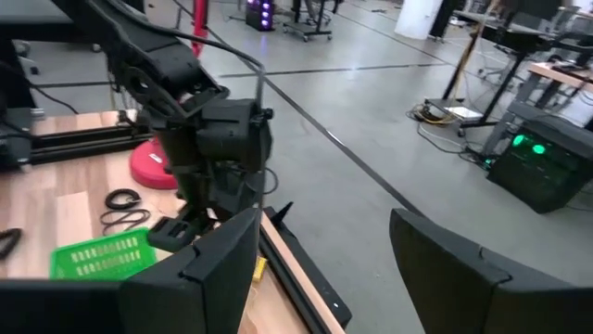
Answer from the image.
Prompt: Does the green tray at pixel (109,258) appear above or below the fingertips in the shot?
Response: below

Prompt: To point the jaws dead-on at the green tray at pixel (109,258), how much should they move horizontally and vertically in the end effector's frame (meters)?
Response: 0.272 m to the left, then 0.208 m down

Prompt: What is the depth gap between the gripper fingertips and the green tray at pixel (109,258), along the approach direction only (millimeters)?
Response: 250 mm

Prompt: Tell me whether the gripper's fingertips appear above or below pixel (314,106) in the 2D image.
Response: below

